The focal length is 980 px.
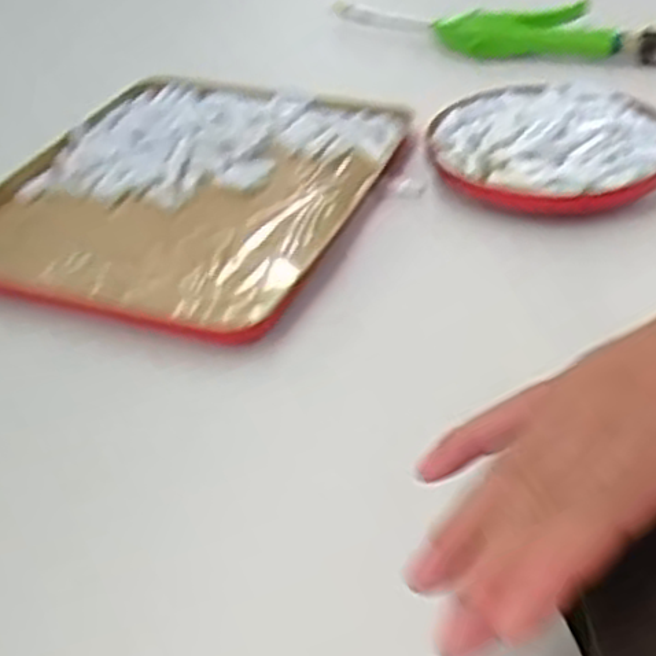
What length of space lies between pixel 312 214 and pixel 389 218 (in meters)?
0.042

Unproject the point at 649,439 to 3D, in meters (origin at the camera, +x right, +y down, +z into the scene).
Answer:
(0.087, 0.030, 0.272)

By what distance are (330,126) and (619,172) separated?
0.598 ft

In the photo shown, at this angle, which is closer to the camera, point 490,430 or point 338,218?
point 490,430

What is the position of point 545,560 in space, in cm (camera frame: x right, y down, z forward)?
(5.7, 6.0, 26.1)

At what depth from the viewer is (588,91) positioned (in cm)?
59.0

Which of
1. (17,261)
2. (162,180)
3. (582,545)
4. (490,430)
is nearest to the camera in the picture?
(582,545)

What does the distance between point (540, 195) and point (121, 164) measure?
249 mm

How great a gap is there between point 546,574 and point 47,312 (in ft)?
0.975

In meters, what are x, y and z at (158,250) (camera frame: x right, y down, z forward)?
(-0.090, -0.041, 0.517)

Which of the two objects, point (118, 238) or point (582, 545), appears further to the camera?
point (118, 238)

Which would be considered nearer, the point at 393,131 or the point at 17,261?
the point at 17,261

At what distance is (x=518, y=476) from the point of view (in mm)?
291

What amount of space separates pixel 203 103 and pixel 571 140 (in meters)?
0.240

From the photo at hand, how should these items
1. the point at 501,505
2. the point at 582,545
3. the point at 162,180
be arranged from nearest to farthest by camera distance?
the point at 582,545, the point at 501,505, the point at 162,180

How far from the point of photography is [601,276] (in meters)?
0.519

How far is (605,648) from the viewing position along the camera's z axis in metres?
0.270

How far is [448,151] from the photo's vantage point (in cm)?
54.9

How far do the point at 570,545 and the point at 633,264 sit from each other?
28.4cm

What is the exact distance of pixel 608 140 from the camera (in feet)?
1.740

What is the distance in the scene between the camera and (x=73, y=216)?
1.809ft

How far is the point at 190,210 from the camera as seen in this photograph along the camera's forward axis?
0.547m

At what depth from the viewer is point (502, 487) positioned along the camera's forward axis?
0.962 ft
